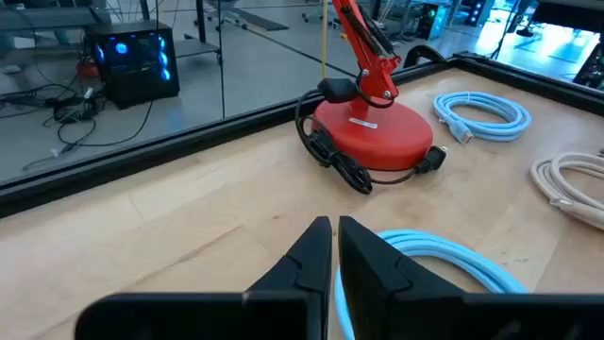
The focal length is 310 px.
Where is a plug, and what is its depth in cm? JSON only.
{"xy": [430, 163], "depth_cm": 32.7}
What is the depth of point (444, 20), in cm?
373.0
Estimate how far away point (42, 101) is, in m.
1.98
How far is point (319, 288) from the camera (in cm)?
6.0
